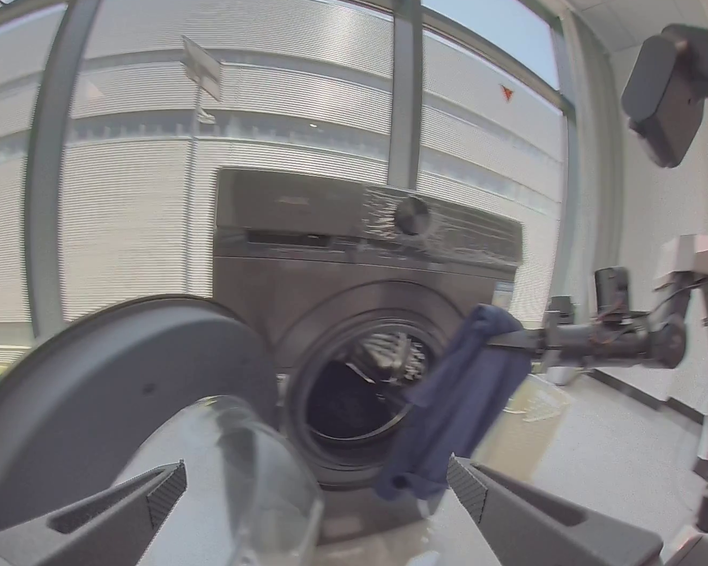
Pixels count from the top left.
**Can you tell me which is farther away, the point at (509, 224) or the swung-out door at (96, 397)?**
the point at (509, 224)

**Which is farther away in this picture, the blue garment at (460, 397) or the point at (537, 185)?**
the point at (537, 185)

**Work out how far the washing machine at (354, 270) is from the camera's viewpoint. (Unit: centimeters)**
42.1 cm

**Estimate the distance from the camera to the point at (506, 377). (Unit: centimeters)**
35.1 cm

